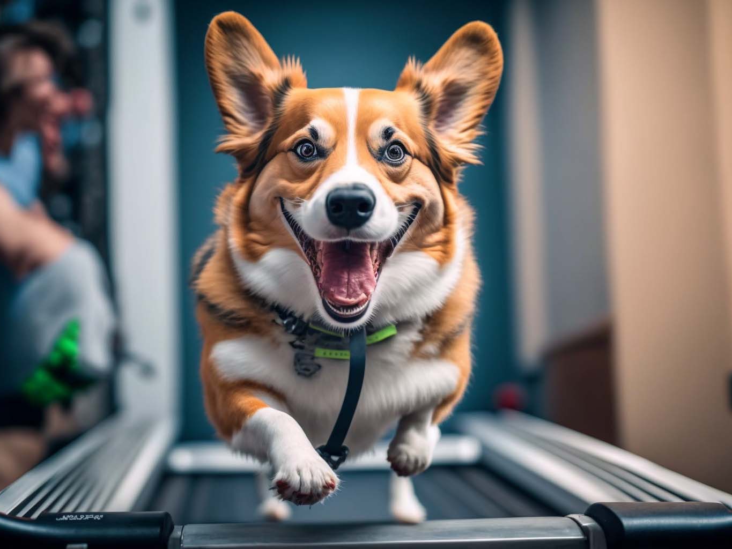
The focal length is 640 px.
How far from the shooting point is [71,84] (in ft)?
6.07

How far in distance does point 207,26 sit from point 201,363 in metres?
0.38

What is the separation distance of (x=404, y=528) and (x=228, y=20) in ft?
2.00

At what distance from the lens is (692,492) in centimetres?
100

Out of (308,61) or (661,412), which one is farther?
(661,412)

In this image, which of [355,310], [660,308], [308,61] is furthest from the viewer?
[660,308]

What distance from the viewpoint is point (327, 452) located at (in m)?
0.68

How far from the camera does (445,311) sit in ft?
2.37

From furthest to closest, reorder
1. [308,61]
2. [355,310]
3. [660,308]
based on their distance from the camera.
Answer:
[660,308] > [308,61] > [355,310]

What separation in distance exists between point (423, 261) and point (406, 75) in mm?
190

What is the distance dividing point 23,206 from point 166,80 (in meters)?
0.78

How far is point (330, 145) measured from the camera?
0.62 meters

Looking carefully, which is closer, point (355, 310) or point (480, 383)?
point (355, 310)

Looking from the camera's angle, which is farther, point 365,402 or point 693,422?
point 693,422

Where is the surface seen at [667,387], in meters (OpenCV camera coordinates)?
(0.60, 0.22, 1.27)

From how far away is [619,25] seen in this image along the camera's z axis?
1.23 metres

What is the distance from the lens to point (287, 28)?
85 centimetres

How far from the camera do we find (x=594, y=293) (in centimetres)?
166

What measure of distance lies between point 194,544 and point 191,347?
1.26ft

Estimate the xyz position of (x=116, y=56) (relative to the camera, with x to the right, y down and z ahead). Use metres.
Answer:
(-0.57, -0.50, 1.47)

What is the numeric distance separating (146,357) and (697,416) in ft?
4.63

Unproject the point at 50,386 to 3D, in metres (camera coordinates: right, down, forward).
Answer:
(-0.75, 0.27, 1.53)

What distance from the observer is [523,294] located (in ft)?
5.00
